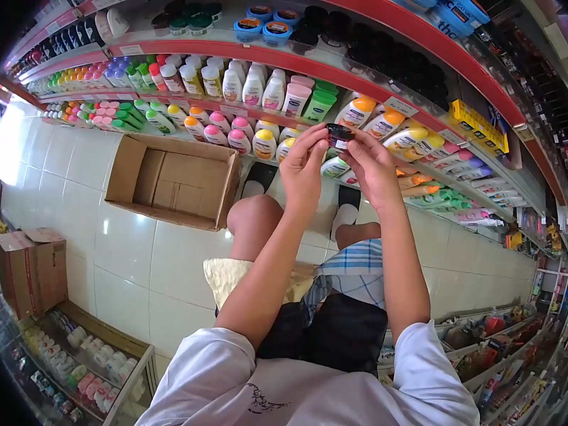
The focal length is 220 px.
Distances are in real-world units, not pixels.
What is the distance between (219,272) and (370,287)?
0.307m

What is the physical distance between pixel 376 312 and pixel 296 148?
0.369 m

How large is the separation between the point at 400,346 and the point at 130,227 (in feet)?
8.509

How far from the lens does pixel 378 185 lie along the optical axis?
30.8 cm

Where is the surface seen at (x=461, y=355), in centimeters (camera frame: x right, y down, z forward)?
(88.8, 74.1, 64.2)

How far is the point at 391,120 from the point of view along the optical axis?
442mm

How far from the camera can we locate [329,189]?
3.316 ft

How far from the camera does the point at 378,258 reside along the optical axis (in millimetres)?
417

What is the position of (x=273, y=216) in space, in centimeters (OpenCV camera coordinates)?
(-1.9, 0.6, 40.3)

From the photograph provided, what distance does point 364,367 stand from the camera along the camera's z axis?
1.173 feet

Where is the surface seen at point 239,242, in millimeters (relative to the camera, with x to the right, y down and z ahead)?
(-84, 55, 402)

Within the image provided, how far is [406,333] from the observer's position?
29.5 centimetres

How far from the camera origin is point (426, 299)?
31.4 centimetres

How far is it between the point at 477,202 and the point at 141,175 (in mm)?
1576

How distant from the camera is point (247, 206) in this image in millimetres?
433

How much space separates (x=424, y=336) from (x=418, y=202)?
0.797m

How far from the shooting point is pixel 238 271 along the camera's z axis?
379 mm
